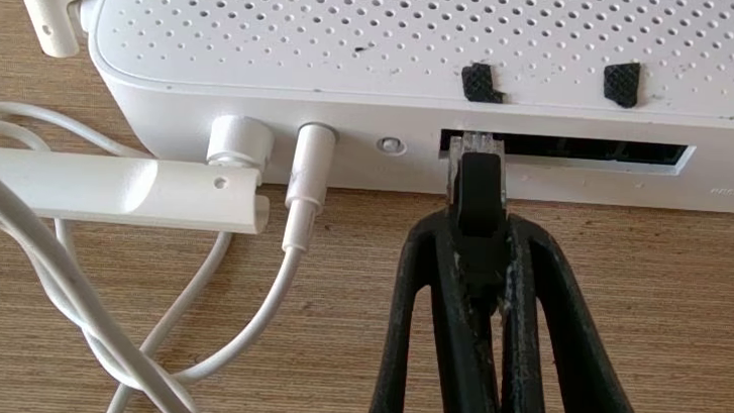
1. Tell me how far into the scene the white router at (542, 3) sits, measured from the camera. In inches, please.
Roughly 6.4 inches.
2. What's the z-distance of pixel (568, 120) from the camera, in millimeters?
That's 147 millimeters.
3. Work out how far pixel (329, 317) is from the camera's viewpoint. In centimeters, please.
It's about 16.8 centimeters away.
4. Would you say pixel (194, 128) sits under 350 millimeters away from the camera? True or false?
true
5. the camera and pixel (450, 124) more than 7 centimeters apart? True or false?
true
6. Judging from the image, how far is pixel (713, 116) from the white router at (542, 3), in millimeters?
About 49 millimeters apart.
